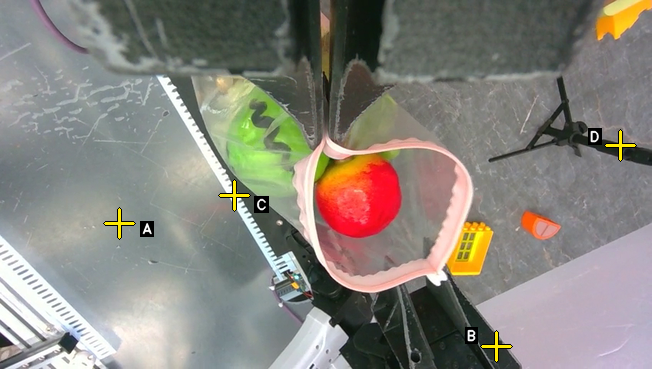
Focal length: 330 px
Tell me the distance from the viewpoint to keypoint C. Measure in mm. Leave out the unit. 545
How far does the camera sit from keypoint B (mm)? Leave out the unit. 264
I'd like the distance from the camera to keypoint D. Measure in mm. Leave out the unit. 454
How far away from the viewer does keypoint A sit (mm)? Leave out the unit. 530
